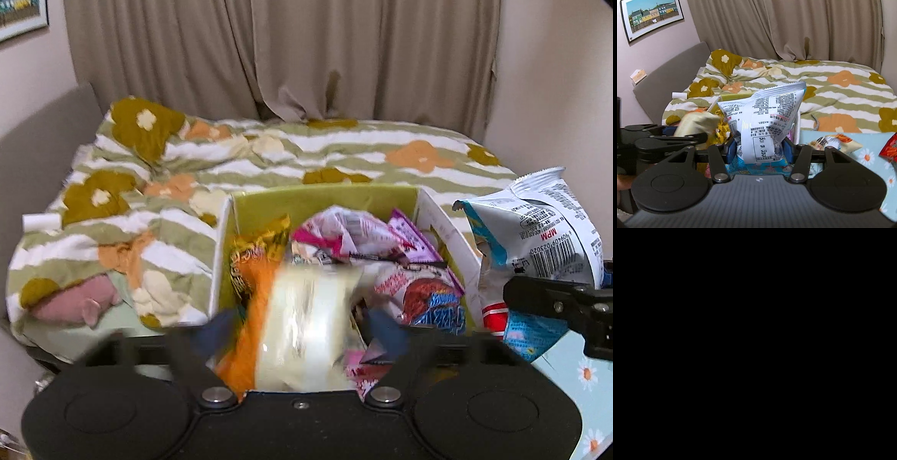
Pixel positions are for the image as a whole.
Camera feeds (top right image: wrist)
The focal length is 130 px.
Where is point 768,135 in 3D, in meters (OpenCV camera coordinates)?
(0.008, 0.021, 0.103)

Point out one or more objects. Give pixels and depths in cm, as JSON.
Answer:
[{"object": "white packet", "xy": [762, 119], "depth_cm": 10.9}]

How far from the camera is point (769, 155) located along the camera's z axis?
10.1 centimetres

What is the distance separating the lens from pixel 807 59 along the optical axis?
1.25 m

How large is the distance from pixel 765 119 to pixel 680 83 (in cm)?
129.7

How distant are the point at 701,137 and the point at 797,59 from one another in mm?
1284

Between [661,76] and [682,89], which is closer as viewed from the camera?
[661,76]

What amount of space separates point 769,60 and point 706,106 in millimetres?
864

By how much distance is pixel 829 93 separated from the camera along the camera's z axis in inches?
29.49

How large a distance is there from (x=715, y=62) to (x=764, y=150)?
122.9cm

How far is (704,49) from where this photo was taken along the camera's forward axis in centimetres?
140.7

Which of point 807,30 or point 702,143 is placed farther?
point 807,30

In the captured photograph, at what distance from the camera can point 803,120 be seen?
0.68m

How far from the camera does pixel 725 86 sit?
1.13 metres

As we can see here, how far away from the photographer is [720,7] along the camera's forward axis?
1.09 m

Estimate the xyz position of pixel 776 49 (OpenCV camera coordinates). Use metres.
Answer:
(0.175, -0.579, 1.171)

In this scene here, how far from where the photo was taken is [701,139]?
18.7 centimetres

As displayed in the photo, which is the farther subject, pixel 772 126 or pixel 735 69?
pixel 735 69
